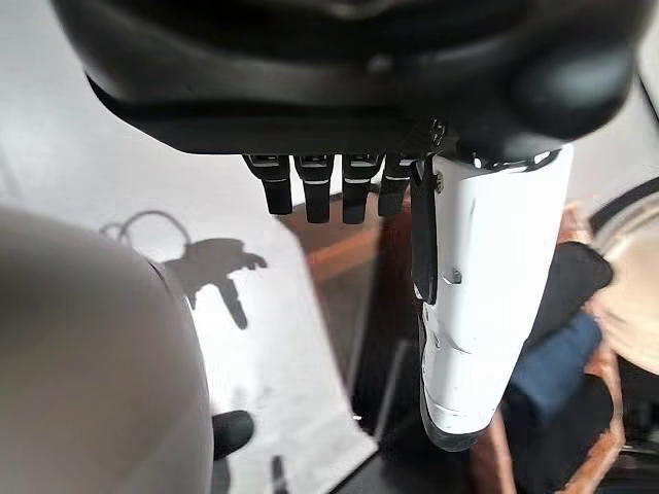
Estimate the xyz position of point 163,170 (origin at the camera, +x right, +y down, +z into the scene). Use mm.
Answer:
(-289, -120, 554)

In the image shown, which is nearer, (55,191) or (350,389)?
(55,191)

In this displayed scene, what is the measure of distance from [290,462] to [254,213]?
1.604ft

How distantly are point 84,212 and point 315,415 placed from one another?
543mm

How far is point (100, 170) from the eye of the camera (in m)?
0.518

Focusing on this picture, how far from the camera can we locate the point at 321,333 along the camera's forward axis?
678mm

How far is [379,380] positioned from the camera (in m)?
0.738

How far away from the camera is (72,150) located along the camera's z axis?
19.86 inches

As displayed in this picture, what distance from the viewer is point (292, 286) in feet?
2.123

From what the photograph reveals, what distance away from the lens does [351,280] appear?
2.312 ft

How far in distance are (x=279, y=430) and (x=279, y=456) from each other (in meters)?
0.051

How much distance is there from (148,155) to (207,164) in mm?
89

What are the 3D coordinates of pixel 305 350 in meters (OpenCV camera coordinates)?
(-0.065, 0.212, 0.662)

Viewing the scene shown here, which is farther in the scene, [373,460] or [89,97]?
[373,460]

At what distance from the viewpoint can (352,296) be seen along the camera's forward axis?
706 millimetres

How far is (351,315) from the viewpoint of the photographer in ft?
2.314
